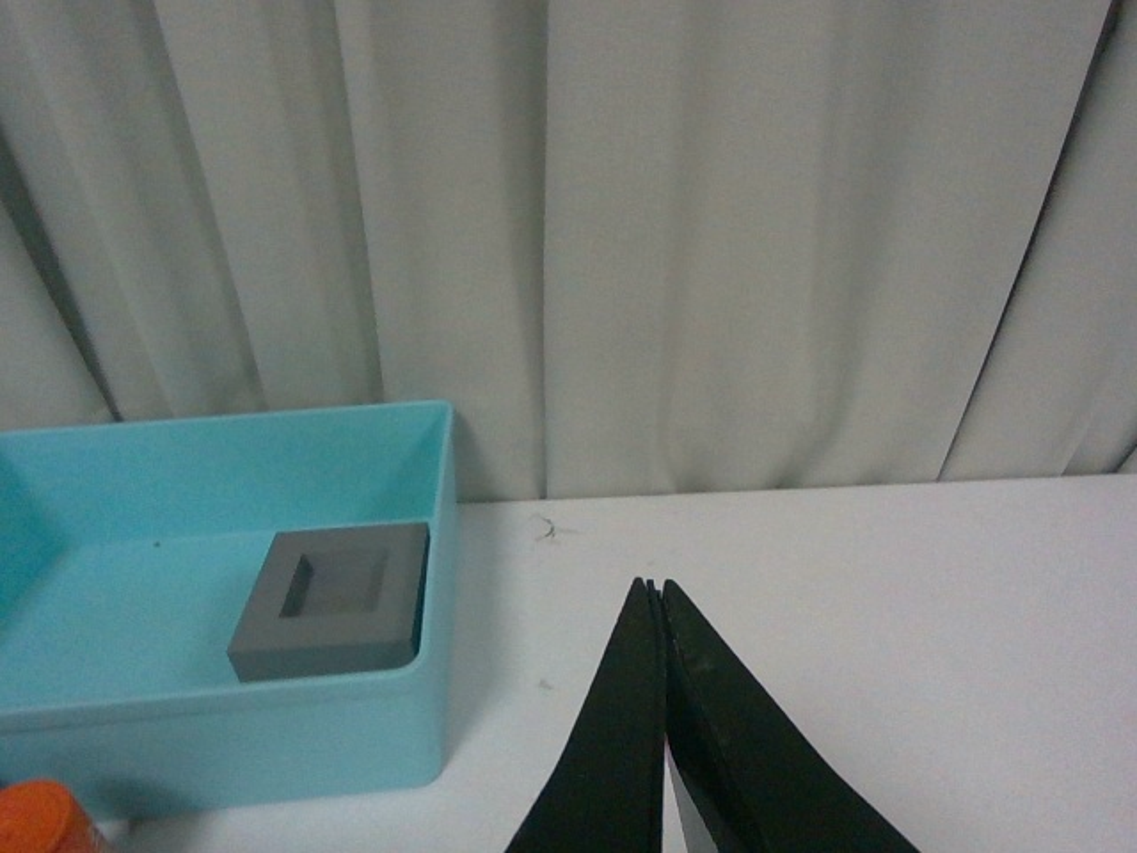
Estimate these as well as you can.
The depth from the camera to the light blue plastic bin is 52.6 cm.
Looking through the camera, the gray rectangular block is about 38.5 cm away.
